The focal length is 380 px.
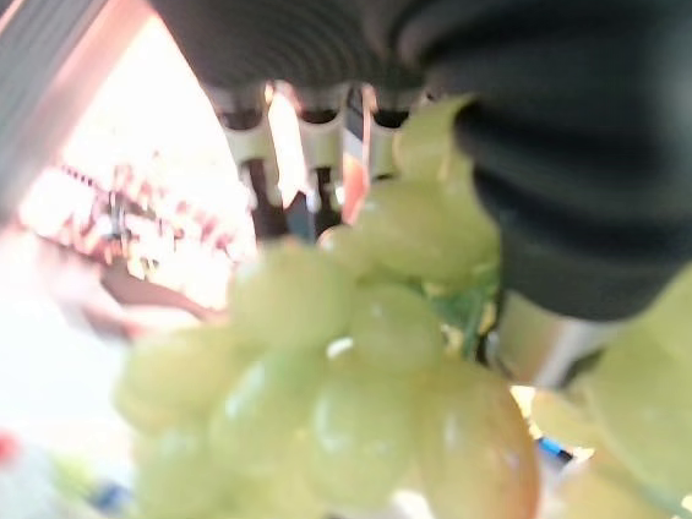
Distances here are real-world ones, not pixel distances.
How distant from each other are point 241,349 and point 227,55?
0.061 m

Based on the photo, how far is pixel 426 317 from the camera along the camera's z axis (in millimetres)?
80

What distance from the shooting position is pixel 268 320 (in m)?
0.081

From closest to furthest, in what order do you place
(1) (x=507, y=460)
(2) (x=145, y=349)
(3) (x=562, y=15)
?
(3) (x=562, y=15)
(1) (x=507, y=460)
(2) (x=145, y=349)

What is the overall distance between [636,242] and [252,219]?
0.117m

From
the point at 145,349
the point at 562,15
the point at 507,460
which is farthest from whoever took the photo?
the point at 145,349

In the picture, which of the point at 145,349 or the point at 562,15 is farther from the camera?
the point at 145,349

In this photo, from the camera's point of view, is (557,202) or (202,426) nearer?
(557,202)

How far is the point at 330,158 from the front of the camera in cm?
13.7

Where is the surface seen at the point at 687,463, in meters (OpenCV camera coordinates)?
(0.058, 0.034, 0.061)

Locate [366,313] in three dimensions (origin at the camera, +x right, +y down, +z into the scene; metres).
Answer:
(0.005, 0.012, 0.081)

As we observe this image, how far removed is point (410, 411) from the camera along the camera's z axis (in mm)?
75

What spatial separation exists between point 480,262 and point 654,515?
63mm

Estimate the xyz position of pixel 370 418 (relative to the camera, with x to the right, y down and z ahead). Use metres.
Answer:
(0.005, 0.031, 0.073)

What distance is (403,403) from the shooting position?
7.5cm

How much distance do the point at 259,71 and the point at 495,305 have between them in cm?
6.9

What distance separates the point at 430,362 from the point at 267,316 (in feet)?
0.118

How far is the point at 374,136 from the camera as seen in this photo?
0.419ft

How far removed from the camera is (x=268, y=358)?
0.082m

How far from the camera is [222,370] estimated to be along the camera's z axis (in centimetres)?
8.5

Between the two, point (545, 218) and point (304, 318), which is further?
point (304, 318)

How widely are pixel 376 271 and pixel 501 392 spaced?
0.119 feet

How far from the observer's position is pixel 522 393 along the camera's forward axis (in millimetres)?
79
